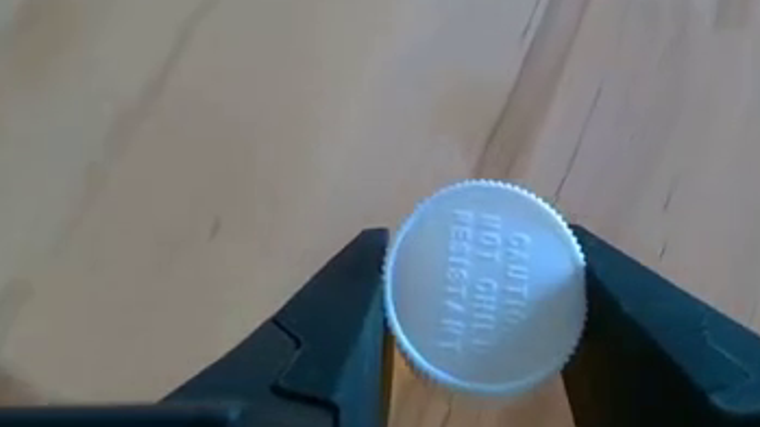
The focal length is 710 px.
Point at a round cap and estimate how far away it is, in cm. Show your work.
Position in the image: (486, 286)
Edges: (484, 179), (484, 395)
Apparent size = 395 - 179 = 216 px
True size: about 2.6 cm
Distance = focal length * true size / apparent size = 710 * 2.6 / 216 = 8.5 cm
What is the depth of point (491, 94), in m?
0.171
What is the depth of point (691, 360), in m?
0.065
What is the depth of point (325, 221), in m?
0.158
